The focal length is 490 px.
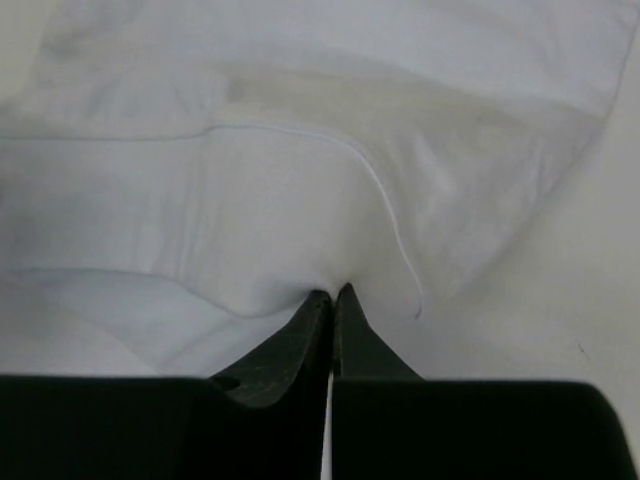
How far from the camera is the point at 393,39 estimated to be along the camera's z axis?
286mm

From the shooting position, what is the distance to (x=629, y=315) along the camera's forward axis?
0.927 ft

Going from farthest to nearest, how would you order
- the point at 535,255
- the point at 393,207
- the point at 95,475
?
the point at 535,255 > the point at 393,207 > the point at 95,475

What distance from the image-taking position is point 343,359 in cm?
8.8

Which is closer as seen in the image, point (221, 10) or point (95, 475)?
point (95, 475)

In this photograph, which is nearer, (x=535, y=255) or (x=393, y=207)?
(x=393, y=207)

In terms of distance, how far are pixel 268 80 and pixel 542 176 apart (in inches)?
6.68

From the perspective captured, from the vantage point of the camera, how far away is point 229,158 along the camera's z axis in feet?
0.898

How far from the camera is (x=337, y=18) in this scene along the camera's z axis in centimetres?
28.6

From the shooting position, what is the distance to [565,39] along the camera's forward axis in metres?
0.287

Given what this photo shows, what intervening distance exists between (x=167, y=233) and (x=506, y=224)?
0.630ft

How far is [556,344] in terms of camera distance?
28.2 cm

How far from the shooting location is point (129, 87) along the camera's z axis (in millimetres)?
281

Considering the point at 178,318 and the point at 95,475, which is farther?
the point at 178,318

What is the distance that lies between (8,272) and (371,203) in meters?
0.203

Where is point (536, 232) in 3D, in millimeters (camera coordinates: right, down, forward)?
(129, -4, 284)

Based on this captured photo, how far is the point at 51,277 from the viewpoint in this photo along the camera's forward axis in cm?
28.1

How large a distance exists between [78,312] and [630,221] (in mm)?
327

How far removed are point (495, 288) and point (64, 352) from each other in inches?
9.70

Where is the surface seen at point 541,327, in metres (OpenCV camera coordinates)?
(0.131, 0.052, 0.282)

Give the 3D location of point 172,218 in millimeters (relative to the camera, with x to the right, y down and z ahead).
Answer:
(-81, -12, 277)

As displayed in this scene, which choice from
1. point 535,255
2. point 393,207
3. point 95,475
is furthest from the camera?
point 535,255

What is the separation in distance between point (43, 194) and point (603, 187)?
1.060 ft
